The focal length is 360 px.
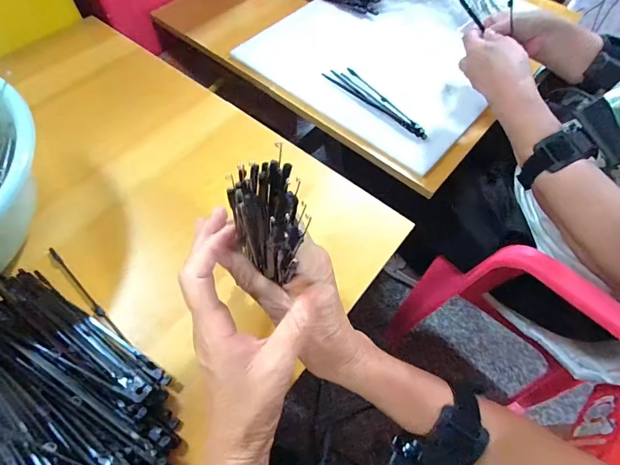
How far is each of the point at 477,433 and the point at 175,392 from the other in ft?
0.790

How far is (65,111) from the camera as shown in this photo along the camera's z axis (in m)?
0.456

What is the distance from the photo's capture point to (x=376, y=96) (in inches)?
21.52

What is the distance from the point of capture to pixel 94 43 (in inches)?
20.52

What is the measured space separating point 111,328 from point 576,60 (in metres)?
0.672

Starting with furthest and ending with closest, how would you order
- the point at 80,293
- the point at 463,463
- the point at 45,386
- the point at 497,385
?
the point at 497,385
the point at 80,293
the point at 45,386
the point at 463,463

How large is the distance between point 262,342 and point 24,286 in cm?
26.2

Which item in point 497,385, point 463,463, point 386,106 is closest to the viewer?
point 463,463

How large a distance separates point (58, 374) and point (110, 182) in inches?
8.47

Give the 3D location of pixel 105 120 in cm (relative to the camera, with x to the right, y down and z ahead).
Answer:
(-26.6, -14.5, 47.1)

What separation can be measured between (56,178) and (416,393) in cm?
42.1

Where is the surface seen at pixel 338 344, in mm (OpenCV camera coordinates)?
(21, 80, 260)

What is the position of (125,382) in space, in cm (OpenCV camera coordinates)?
(-14.9, 12.1, 29.2)

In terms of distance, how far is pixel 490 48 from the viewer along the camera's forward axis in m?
0.420

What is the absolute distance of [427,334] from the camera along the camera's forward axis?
2.869ft

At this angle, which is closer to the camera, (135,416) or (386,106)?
(135,416)

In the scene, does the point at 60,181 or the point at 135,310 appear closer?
the point at 135,310

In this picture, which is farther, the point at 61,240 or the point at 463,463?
the point at 61,240

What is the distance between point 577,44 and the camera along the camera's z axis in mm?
507

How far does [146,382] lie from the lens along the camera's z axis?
11.69 inches

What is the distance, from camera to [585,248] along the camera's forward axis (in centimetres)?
37.0

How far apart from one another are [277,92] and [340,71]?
10.6 cm

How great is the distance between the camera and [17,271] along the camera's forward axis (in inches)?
13.74
